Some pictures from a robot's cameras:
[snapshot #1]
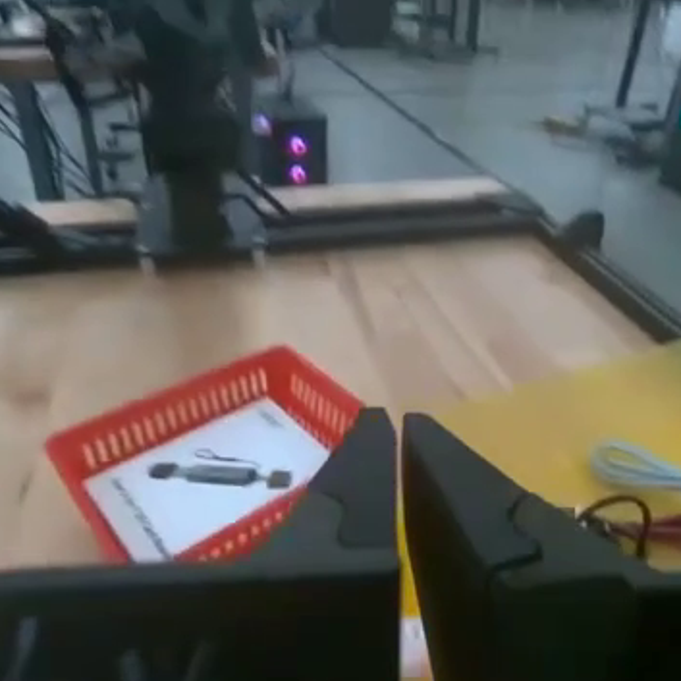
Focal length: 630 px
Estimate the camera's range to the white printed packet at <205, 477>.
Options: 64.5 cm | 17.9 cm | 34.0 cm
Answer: 34.0 cm
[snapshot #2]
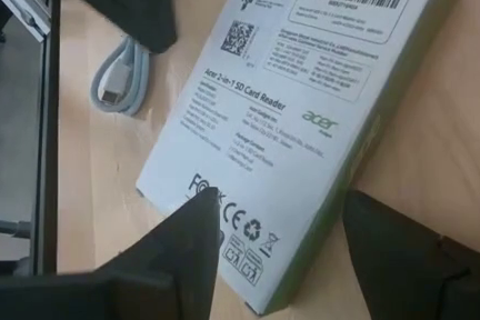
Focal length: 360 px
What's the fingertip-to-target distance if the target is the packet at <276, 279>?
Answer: 2.2 cm
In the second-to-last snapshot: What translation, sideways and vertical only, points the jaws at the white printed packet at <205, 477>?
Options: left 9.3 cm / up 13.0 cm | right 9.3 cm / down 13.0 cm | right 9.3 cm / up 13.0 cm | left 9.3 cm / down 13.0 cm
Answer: left 9.3 cm / down 13.0 cm
